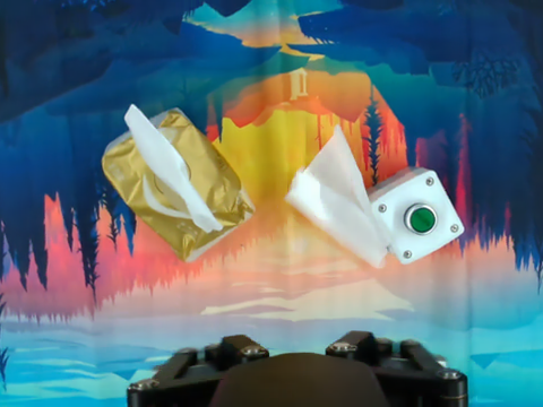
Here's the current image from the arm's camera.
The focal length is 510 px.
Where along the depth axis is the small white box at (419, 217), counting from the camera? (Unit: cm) 47.2 cm
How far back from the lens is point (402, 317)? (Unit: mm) 571 mm
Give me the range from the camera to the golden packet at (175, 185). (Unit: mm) 449 mm
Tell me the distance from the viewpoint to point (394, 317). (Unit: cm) 57.1 cm
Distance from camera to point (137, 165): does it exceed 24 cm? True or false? true
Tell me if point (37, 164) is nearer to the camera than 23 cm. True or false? false
